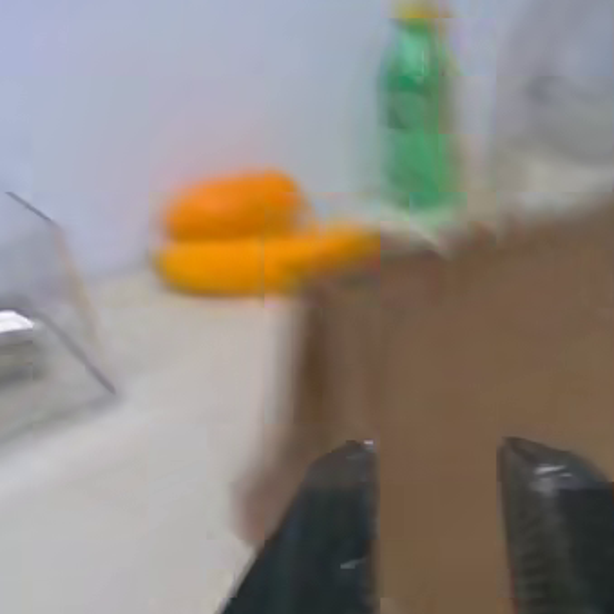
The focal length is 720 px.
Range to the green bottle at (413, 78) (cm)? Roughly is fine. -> 58 centimeters
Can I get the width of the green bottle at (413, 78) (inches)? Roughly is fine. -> 2 inches
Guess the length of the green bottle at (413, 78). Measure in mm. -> 167 millimeters
